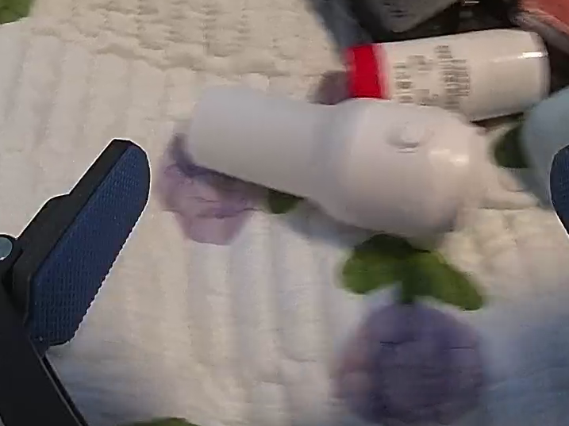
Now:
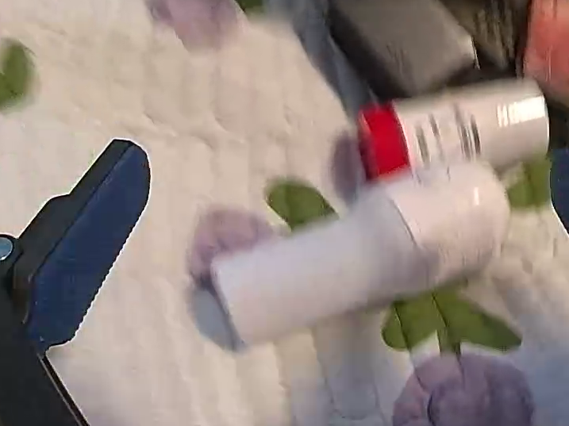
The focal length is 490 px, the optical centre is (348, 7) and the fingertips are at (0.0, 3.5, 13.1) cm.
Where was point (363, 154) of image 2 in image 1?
[347, 90]
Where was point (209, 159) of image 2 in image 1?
[193, 83]
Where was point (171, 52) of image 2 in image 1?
out of view
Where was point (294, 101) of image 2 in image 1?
[284, 35]
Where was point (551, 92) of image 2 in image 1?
[553, 45]
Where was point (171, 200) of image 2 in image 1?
[150, 121]
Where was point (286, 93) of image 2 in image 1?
[276, 27]
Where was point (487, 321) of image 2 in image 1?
[454, 277]
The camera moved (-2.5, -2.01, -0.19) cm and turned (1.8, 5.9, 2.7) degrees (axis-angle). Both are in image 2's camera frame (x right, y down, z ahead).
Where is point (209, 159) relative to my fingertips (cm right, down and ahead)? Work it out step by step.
In image 1: (193, 83)
Lens distortion: significant, but it mostly cancels in the depth
Without the rotation = (193, 83) rotated by (-1.8, -5.9, -2.7) degrees = (139, 111)
Shift in x = 139 - 209 = -70 px
Pixels from centre = 139 - 348 = -209 px
Depth = (focal length × move right - pixels from centre × move ahead) / shift = (490 × (-2.5) - (-209) × (-0.19)) / (-70) = (-1225 - 39.71) / (-70) = -1264.71 / (-70) = 18.1 cm
Right of the camera ≈ -5.4 cm
Down from the camera ≈ 6.0 cm
From the fingertips = (right, down, depth) - fingertips = (-5.4, 6.0, 18.1) - (0.0, 3.5, 13.1) = (-5.4, 2.5, 5.0) cm
Between the fingers? no
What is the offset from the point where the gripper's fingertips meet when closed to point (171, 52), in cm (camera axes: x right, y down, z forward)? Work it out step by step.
In image 1: out of view, so can't triangulate
Depth by eye ≈ 19.7 cm
Right of the camera ≈ -7.5 cm
Down from the camera ≈ 1.9 cm
From the fingertips = (right, down, depth) - fingertips = (-7.5, 1.9, 19.7) - (0.0, 3.5, 13.1) = (-7.5, -1.6, 6.6) cm
Between the fingers? no
